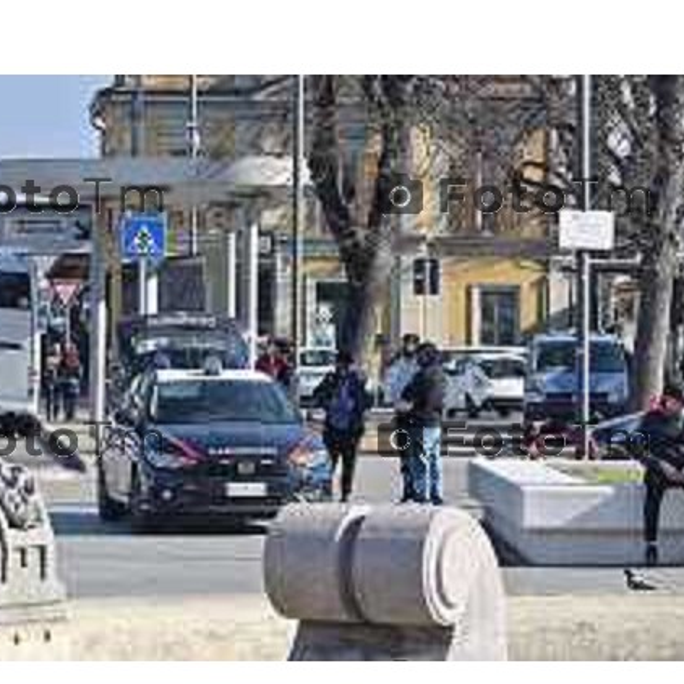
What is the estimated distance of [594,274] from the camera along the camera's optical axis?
4060 cm

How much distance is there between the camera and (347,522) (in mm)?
11556

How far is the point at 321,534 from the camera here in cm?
1152

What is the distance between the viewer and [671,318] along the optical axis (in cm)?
4440

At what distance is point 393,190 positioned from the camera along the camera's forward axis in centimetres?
3766

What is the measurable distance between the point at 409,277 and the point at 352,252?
16726 millimetres

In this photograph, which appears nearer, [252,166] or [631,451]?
[631,451]

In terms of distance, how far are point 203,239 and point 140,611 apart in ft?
97.9

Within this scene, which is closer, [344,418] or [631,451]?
[631,451]

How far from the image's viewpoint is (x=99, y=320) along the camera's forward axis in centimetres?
3718

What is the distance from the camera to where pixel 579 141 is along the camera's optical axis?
3096cm

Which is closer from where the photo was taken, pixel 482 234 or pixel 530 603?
pixel 530 603

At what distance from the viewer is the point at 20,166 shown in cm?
3606

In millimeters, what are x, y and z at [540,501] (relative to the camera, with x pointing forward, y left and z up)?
(20074, -1548, -1244)

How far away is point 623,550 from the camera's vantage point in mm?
20220

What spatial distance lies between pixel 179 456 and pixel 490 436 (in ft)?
56.3

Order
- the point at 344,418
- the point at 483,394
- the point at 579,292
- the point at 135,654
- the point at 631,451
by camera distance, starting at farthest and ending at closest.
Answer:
the point at 483,394
the point at 579,292
the point at 344,418
the point at 631,451
the point at 135,654

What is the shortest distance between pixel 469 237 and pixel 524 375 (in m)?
7.20

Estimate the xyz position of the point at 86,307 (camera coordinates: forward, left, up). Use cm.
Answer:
(4405, 437, 60)

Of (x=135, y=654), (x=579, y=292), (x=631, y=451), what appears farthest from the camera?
(x=579, y=292)

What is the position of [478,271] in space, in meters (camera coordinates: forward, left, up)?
(57.72, -3.07, 1.58)

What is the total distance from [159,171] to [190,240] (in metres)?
8.80

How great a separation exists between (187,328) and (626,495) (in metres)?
19.9
